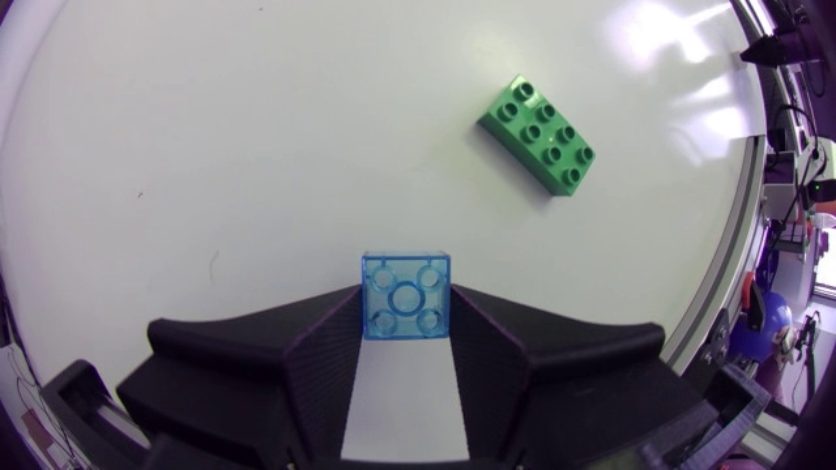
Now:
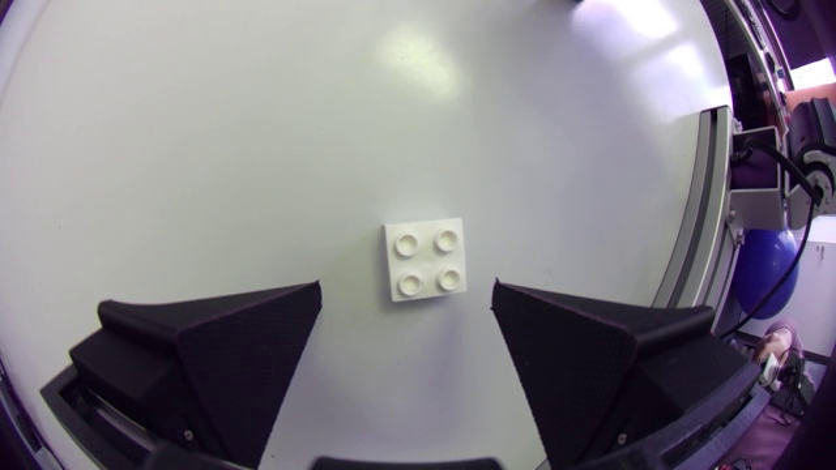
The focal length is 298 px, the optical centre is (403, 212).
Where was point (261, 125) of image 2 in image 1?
[567, 23]
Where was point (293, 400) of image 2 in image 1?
[557, 224]
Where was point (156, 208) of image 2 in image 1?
[473, 27]
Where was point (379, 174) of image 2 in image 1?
[625, 82]
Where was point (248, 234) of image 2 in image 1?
[559, 78]
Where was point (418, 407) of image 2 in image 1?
[625, 252]
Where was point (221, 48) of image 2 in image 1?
out of view
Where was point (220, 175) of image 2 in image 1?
[540, 34]
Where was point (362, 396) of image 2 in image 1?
[602, 229]
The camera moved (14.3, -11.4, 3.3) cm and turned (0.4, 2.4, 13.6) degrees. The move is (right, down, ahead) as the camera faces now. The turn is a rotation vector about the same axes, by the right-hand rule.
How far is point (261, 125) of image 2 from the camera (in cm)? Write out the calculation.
Match in image 1: (567, 23)
Lens distortion: too large to triangulate
Depth by eye ~ 12.7 cm
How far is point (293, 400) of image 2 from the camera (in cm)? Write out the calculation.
Match in image 1: (557, 224)
Lens distortion: too large to triangulate
Depth by eye ~ 12.9 cm
